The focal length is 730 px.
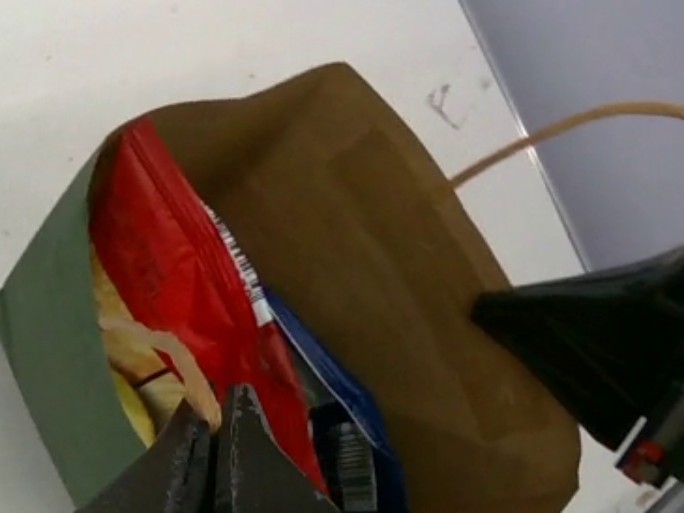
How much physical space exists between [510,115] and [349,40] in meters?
0.201

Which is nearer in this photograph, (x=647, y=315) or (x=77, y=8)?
(x=647, y=315)

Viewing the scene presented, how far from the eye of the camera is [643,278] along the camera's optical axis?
0.875 ft

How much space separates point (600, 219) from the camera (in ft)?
2.683

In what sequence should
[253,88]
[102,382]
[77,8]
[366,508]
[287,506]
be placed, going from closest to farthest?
[287,506]
[102,382]
[366,508]
[77,8]
[253,88]

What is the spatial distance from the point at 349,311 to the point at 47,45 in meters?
0.338

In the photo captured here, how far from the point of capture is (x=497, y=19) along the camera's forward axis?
0.830 metres

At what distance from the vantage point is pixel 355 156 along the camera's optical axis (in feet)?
1.056

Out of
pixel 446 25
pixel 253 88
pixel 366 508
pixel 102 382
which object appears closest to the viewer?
pixel 102 382

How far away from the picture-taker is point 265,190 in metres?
0.336

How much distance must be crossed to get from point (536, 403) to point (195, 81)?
393 millimetres

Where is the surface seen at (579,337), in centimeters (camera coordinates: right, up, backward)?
(9.1, -3.1, -29.0)

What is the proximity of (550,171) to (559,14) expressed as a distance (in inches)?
6.59

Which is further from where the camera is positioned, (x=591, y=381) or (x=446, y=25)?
(x=446, y=25)

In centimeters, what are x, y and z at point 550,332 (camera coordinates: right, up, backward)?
(8.2, -3.0, -30.0)

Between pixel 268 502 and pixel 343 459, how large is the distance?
211 mm

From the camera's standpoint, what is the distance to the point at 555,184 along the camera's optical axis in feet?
2.756

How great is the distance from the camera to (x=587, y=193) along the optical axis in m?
0.819

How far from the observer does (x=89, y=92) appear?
53.0 centimetres

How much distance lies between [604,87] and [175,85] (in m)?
0.443

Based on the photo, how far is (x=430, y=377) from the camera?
0.329m

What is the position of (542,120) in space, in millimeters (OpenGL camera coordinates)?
(217, 149, -827)

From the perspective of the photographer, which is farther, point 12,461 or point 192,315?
point 12,461
